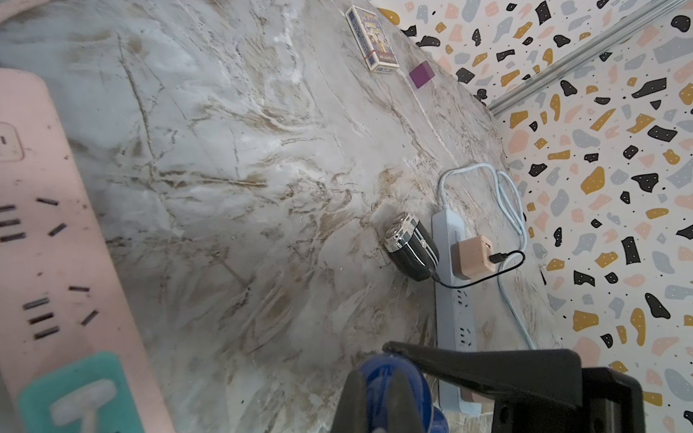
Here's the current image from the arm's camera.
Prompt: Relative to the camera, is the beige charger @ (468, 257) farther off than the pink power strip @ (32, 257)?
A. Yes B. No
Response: A.

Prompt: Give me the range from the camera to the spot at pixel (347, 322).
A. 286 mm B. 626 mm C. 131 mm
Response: A.

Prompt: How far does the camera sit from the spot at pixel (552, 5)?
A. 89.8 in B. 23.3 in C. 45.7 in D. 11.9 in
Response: B.

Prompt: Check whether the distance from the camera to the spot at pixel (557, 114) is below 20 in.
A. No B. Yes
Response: A.

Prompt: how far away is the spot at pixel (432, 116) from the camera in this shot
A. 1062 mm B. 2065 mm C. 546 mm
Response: C.

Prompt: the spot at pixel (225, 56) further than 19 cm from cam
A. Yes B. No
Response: A.

